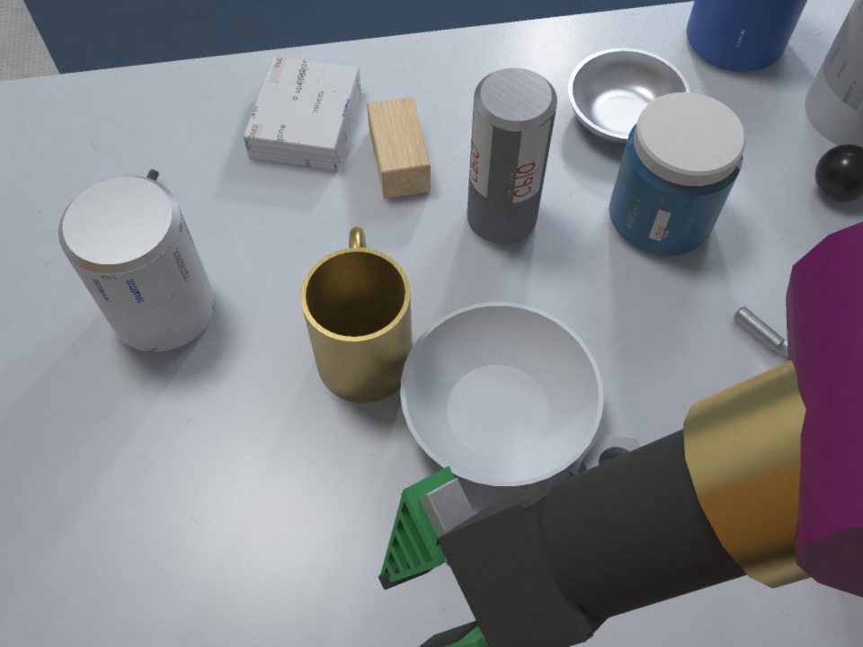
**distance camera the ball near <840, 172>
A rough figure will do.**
26 inches

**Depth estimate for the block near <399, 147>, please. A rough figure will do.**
27 inches

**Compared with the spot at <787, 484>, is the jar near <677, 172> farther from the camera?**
yes

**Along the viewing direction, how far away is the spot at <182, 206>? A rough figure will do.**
27 inches

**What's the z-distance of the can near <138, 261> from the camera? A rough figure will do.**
21 inches

